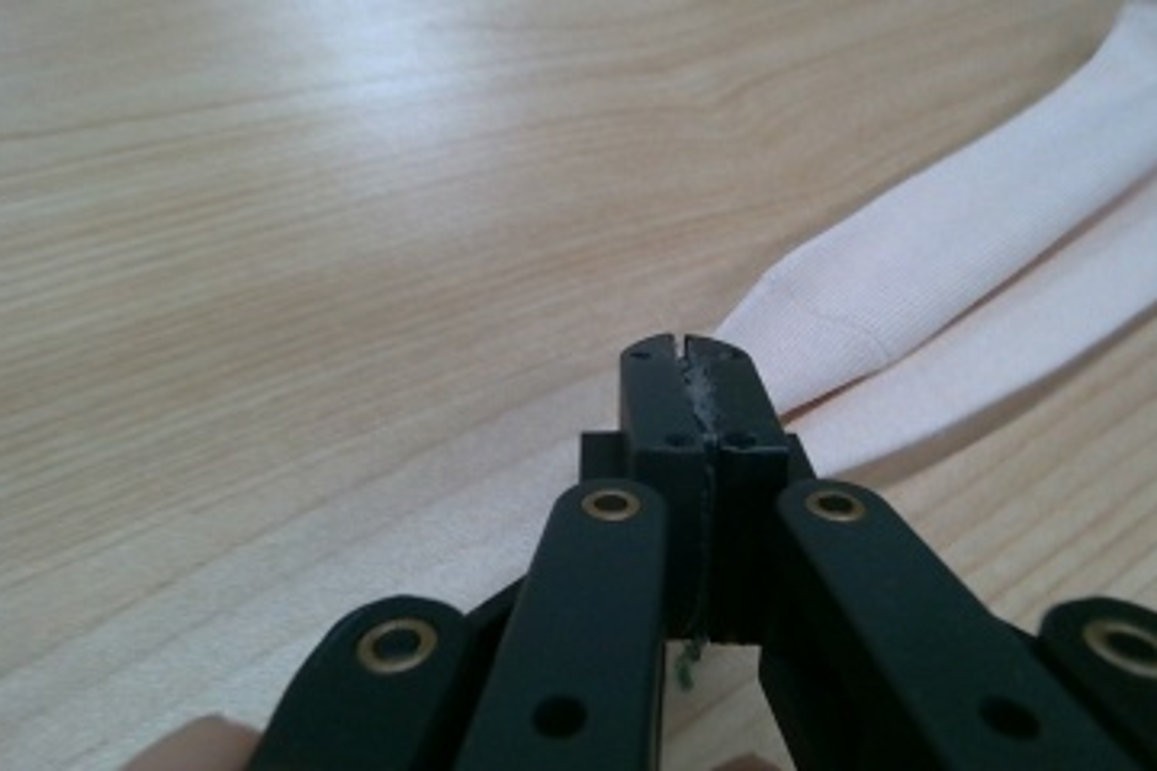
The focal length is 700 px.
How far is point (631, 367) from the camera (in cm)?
9.5
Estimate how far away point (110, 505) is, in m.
0.10
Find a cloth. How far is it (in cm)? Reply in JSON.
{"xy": [959, 290], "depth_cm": 14.1}
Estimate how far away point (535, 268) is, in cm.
12.9
